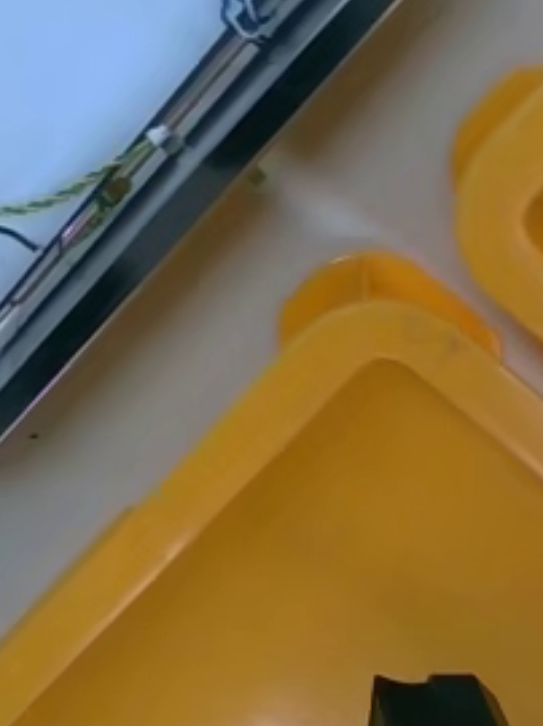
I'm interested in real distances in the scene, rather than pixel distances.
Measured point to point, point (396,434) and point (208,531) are 2.6 inches apart.
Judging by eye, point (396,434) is 13.1 inches from the camera.
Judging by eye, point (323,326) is 9.8 inches from the camera.
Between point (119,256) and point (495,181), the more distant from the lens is point (119,256).
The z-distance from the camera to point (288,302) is 12.5 inches.
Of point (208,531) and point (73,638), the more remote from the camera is point (208,531).
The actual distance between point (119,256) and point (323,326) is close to 2.6 inches.
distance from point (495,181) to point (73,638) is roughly 6.2 inches
